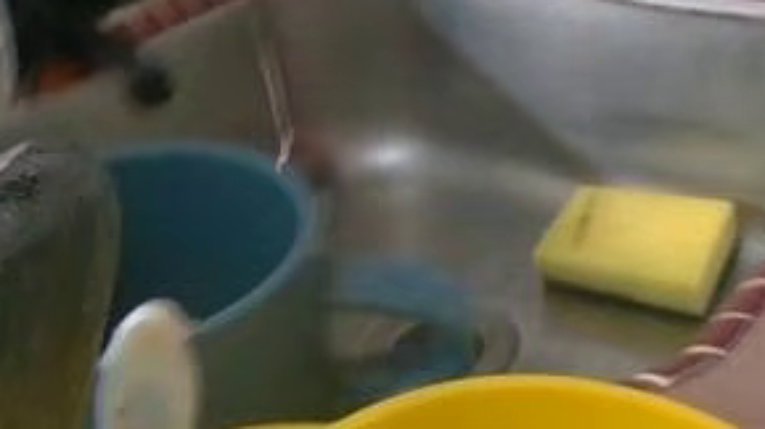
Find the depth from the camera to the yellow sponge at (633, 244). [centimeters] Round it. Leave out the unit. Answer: 58
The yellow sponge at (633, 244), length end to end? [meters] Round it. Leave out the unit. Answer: 0.10
